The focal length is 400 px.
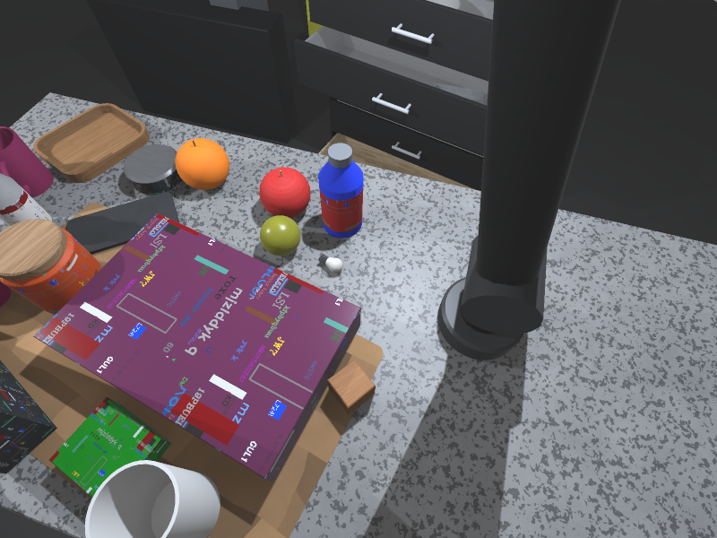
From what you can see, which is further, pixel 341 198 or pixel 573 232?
pixel 573 232

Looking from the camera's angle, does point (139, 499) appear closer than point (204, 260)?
Yes

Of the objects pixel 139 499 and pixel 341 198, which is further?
pixel 341 198

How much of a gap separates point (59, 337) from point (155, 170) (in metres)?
0.28

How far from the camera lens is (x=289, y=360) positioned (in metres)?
0.44

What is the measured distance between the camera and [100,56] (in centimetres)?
211.1

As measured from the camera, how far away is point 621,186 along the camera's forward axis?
5.481 feet

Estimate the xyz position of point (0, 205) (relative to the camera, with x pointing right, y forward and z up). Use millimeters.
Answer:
(-461, 511, 81)

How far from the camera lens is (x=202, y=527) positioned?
14.52 inches

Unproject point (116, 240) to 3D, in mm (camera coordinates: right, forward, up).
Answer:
(-349, 574, 41)

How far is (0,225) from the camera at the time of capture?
597mm

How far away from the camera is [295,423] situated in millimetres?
403

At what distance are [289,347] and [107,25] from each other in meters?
1.75

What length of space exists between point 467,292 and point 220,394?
27.9 centimetres

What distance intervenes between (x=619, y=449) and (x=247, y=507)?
41.2 centimetres

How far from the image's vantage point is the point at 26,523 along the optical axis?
102.4 centimetres

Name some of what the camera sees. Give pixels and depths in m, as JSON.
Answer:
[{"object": "phone", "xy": [119, 221], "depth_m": 0.592}, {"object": "mug", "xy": [22, 164], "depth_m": 0.588}, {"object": "can", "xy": [152, 169], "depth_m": 0.613}, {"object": "box", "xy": [107, 446], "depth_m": 0.412}]

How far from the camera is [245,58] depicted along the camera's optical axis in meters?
1.48
